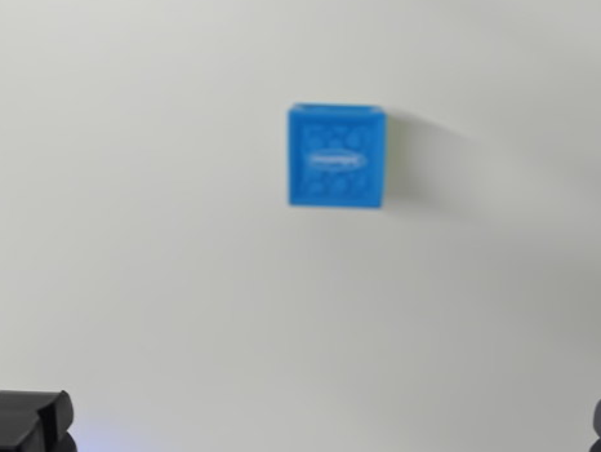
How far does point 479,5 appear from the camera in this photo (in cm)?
42.9

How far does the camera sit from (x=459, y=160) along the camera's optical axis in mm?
455

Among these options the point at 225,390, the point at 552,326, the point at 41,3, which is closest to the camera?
the point at 41,3

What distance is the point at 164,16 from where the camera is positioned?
1.463 ft

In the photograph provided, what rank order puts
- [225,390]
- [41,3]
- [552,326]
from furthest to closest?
[225,390] > [552,326] > [41,3]

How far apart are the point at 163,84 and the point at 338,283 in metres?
0.186

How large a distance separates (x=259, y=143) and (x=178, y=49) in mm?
82

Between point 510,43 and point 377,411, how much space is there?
290mm

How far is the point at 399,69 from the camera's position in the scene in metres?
0.443

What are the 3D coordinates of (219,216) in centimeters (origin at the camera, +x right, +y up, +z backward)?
(-5.8, 0.7, -47.8)

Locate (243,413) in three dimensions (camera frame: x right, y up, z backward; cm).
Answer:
(-4.5, -14.8, -51.7)

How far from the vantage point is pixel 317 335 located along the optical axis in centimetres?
49.6

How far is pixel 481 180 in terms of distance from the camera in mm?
457

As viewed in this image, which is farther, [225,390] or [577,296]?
[225,390]

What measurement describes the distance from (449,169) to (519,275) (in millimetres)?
96

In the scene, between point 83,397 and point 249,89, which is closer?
point 249,89

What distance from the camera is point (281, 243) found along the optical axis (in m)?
0.480

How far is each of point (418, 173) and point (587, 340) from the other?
0.603ft

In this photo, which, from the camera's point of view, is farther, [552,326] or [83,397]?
[83,397]

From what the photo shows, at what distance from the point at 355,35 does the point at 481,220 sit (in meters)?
0.157

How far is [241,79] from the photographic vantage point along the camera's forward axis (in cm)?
45.2

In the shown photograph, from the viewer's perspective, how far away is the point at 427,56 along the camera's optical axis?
43.9 centimetres

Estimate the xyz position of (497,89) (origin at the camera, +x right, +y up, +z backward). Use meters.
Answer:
(0.134, 0.093, -0.441)
